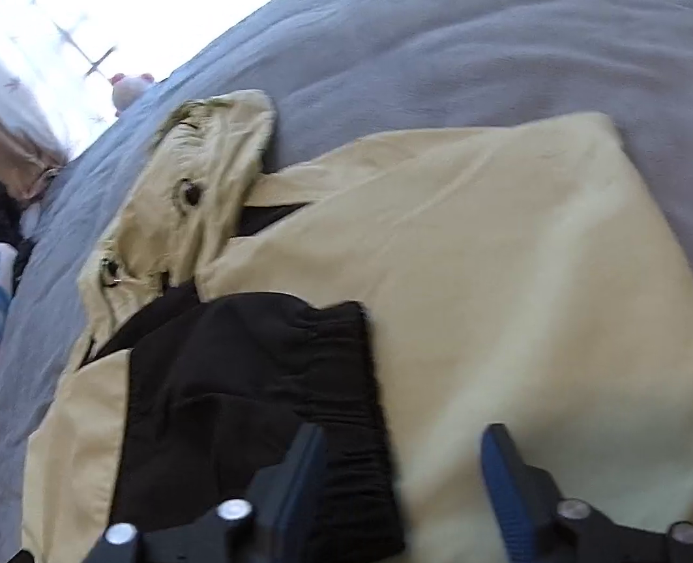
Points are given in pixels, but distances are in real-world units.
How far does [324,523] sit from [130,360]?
19.0cm

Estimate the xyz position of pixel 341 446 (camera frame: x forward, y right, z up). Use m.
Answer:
(0.140, -0.003, -0.061)

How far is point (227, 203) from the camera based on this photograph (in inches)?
10.80

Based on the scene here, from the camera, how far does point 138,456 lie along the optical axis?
7.77 inches

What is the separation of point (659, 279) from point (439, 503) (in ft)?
0.36

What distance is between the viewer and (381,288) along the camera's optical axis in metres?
0.18

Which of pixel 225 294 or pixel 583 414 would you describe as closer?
pixel 583 414

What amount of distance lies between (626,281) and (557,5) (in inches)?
12.34

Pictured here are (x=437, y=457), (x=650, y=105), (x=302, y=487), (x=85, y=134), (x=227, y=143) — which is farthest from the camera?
(x=85, y=134)

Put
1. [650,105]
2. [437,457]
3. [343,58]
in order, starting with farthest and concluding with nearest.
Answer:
1. [343,58]
2. [650,105]
3. [437,457]

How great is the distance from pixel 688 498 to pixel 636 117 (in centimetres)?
19.7

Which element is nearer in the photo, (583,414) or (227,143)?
(583,414)

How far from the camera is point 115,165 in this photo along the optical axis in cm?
63.9

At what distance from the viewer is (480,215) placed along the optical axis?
0.17 metres

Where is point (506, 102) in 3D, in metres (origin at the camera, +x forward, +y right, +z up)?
(0.220, 0.095, 0.116)

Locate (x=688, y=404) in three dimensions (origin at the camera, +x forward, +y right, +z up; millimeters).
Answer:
(85, 104, -35)

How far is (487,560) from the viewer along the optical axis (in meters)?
0.10

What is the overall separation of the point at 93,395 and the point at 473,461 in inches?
10.65

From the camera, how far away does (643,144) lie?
0.16 metres

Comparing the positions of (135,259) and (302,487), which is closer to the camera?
(302,487)

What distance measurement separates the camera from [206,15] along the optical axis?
0.91m

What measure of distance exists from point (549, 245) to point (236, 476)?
16.1cm

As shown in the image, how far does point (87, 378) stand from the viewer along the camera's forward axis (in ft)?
0.86
